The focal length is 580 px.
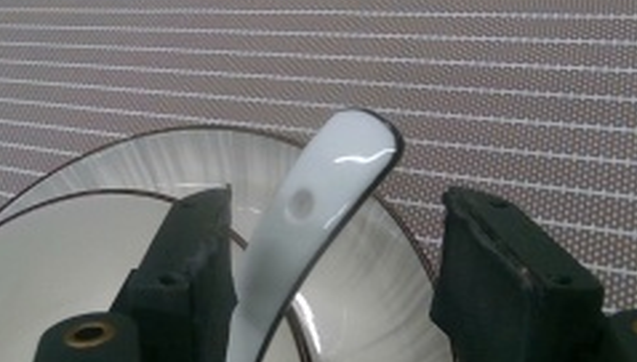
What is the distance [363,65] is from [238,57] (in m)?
0.059

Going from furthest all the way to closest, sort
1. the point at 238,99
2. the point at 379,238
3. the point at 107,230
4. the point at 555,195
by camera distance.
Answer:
the point at 238,99 > the point at 555,195 > the point at 379,238 > the point at 107,230

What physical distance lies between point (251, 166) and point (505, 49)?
10.9cm

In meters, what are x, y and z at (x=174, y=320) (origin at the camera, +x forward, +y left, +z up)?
(0.073, 0.019, -0.018)

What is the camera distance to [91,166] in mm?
207

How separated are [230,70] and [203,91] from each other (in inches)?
0.61

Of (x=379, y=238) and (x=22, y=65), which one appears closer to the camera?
(x=379, y=238)

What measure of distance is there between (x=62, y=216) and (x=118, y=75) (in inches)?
6.04

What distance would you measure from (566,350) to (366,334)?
0.324 ft

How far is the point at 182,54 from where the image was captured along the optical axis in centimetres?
27.3

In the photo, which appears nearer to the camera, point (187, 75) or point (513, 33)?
point (513, 33)

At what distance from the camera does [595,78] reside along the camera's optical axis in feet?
0.693

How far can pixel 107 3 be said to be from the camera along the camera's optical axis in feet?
1.021

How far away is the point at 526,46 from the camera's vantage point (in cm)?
22.6

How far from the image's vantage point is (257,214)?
0.197 m

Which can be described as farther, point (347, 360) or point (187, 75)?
point (187, 75)

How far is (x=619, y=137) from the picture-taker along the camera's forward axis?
0.646 feet

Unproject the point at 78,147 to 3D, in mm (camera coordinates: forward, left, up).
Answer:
(256, 109, 15)

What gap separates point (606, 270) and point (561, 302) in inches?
4.51

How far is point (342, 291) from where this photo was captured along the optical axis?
0.177m

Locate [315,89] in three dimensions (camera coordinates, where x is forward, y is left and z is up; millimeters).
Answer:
(240, 2, 38)

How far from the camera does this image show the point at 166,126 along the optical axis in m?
0.251

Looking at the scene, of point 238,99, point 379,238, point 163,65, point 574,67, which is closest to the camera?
point 379,238
